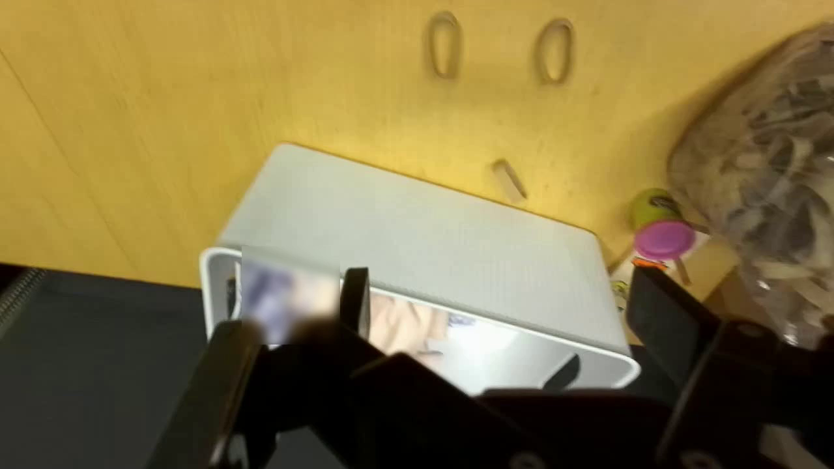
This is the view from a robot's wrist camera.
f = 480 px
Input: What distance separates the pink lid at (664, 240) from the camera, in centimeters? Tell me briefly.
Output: In camera coordinates, the pink lid at (664, 240) has a depth of 44.8 cm.
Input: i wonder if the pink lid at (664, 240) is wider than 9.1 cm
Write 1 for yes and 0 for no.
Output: 0
